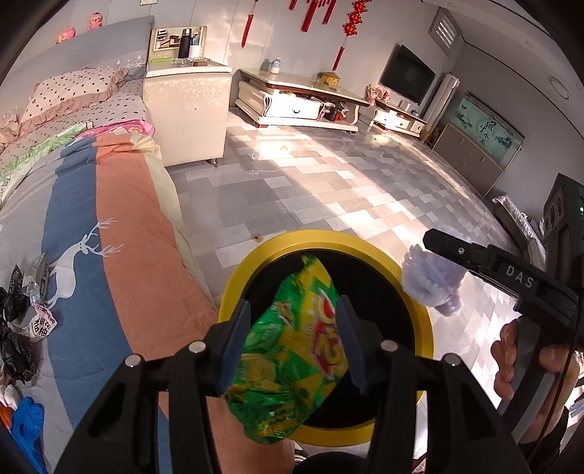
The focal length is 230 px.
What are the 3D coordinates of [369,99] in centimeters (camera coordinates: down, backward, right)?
(-228.5, -273.3, 118.2)

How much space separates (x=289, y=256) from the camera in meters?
0.294

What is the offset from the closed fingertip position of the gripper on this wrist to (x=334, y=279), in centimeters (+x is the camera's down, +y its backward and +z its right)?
(1.2, -20.4, 6.5)

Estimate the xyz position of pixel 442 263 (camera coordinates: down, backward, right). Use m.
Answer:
(0.013, -0.169, 0.135)

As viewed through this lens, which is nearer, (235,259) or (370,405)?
(370,405)

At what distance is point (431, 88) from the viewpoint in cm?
303.1

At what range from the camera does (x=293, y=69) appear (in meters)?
1.948

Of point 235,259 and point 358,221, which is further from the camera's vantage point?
point 358,221

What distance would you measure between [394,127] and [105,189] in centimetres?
410.6

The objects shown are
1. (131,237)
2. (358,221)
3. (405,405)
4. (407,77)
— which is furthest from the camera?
(407,77)

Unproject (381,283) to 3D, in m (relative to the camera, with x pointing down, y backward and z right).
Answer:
(0.053, -0.318, 0.135)

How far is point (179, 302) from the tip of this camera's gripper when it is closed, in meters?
0.167

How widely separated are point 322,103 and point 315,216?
1411mm

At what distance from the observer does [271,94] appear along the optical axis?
1538 millimetres

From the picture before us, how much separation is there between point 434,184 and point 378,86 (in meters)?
1.858

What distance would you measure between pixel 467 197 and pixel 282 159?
2915 millimetres

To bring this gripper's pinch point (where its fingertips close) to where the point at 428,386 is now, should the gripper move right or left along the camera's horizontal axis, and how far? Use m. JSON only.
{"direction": "right", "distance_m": 0.051}

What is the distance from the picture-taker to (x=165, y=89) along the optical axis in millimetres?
733

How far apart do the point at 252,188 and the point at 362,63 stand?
2.706 m

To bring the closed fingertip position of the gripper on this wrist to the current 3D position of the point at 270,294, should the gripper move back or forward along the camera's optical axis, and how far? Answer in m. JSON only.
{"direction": "forward", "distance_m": 0.154}

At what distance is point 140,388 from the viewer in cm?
5.1

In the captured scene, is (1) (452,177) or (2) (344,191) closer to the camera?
(2) (344,191)

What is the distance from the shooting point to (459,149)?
3.202m

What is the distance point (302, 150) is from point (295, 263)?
1.590 m

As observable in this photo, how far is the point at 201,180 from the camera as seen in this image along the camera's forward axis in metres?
1.143

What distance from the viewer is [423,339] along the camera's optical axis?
24.8 centimetres

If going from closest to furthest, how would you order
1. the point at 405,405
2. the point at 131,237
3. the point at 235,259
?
the point at 405,405 < the point at 131,237 < the point at 235,259
